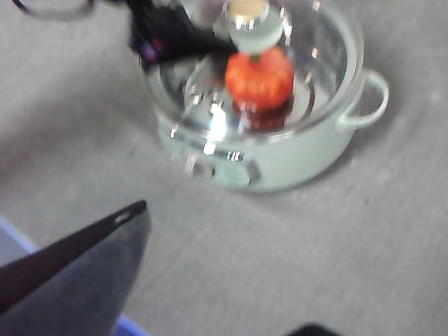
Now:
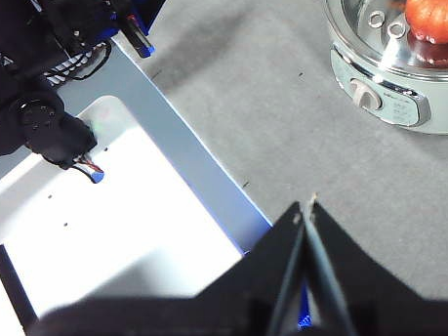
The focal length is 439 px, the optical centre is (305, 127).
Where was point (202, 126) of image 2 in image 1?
[24, 226]
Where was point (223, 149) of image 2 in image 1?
hidden
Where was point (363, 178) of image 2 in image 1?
[210, 246]
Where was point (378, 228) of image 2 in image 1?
[230, 292]
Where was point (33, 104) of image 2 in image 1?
out of view
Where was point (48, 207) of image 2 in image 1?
out of view
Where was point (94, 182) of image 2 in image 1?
out of view
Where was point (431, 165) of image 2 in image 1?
[272, 220]
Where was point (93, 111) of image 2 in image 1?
out of view
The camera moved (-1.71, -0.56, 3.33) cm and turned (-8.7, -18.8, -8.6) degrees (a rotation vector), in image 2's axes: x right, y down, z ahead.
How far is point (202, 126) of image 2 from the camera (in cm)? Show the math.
Match in image 1: (24, 226)
Lens distortion: small
Corrected for the turn = (24, 226) rotated by (8.7, 18.8, 8.6) degrees = (194, 122)
Shift in x = 194 - 202 = -8 px, too small to triangulate
Depth by eye ≈ 56.9 cm
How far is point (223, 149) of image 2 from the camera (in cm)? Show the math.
Match in image 1: hidden, so can't triangulate
Depth by eye ≈ 54.8 cm
